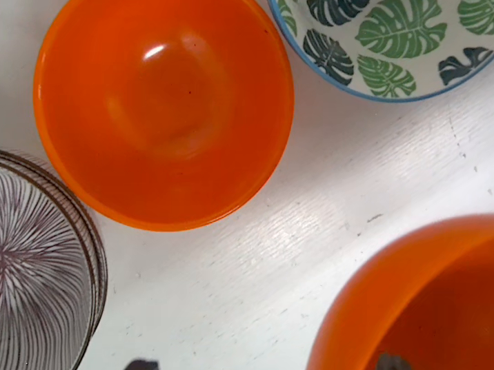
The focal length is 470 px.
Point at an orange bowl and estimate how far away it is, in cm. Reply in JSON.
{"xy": [161, 69], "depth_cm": 23.3}
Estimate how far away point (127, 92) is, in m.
0.230
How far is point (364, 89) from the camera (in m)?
0.204
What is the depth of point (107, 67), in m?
0.219
